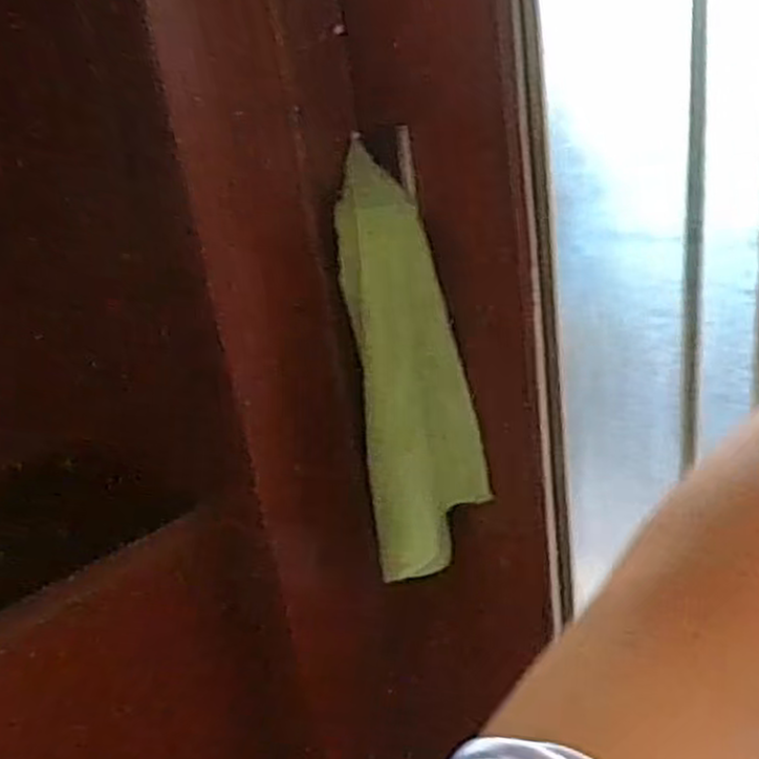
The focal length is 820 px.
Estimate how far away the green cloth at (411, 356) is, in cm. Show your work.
Edges: (354, 134), (417, 579)
Physical size ≈ 32.4 cm
Apparent size = √((417 − 354)² + (579 − 134)²) = 449 px
Depth = focal length × physical size / apparent size = 820 × 32.4 / 449 = 59.2 cm
